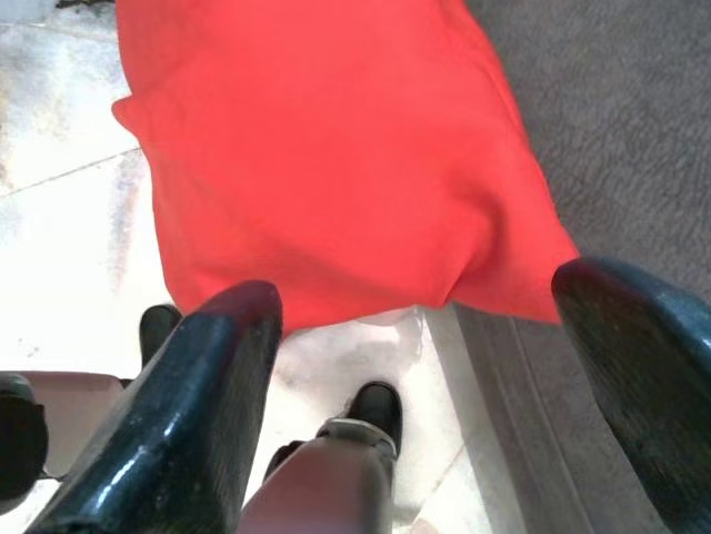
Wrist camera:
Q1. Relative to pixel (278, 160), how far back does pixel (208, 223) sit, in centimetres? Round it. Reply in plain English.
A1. The depth gap between pixel (278, 160) and the farther pixel (208, 223) is 5 centimetres.

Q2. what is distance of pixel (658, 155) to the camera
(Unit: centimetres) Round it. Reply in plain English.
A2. The distance from the camera to pixel (658, 155) is 20 centimetres.

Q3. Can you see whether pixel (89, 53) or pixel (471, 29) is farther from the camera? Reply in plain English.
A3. Between pixel (471, 29) and pixel (89, 53), the one that lies farther from the camera is pixel (89, 53).

